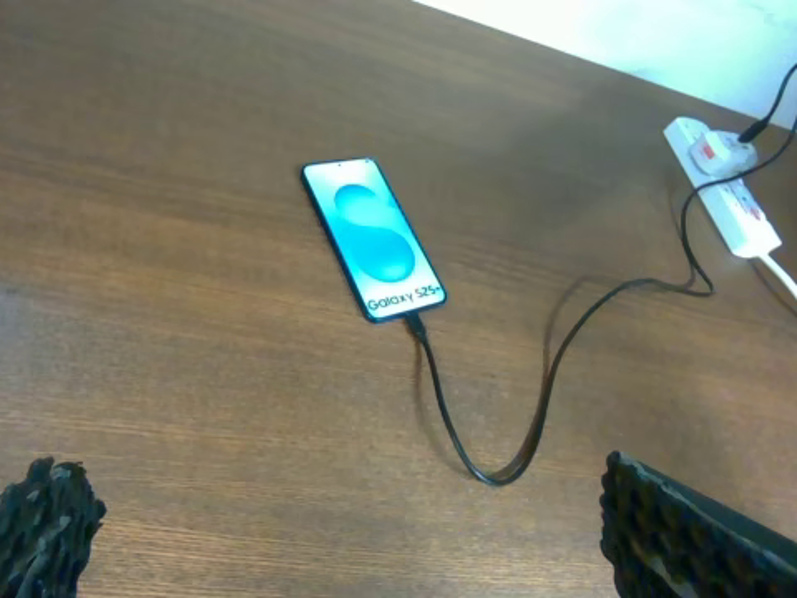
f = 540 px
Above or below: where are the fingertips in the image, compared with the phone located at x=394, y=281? below
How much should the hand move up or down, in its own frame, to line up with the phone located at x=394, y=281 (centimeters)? down 10.7
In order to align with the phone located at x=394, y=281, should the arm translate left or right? right
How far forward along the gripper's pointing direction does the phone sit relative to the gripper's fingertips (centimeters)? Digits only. 32.9
